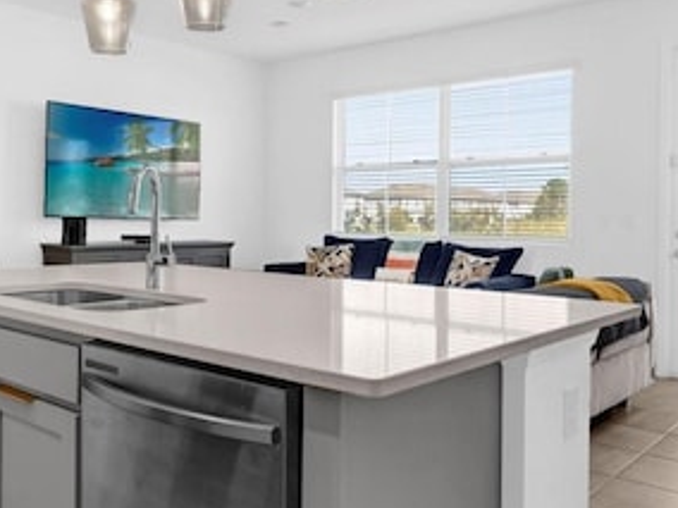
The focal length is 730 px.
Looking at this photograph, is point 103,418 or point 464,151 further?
point 464,151

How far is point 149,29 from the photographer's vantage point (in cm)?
615

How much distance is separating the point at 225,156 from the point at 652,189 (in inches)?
150

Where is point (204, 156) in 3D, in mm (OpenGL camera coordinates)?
(-1326, 955, -6974)

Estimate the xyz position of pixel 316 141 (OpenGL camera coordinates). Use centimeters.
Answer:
(-25, 113, -730)

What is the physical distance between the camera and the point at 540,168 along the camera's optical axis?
6.04 m

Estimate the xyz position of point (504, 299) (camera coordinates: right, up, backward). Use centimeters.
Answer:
(47, -13, -219)

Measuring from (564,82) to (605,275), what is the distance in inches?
60.0

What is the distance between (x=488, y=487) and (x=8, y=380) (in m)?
1.20

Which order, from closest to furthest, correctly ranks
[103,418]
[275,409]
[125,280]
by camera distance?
[275,409] < [103,418] < [125,280]

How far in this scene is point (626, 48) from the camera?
555cm

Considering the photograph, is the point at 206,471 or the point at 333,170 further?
the point at 333,170

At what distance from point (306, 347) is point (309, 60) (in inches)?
249

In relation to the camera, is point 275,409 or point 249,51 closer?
point 275,409

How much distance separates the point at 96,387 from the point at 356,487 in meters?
0.65

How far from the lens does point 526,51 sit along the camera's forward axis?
5977 mm

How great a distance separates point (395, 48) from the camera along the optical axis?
22.0 feet

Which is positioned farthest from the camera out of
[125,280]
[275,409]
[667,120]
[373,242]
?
[373,242]

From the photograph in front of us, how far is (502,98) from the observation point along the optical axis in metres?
6.21

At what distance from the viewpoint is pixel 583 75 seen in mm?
5736

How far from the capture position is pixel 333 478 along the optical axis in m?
1.21

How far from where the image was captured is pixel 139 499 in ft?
4.81

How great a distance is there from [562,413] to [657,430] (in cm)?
267
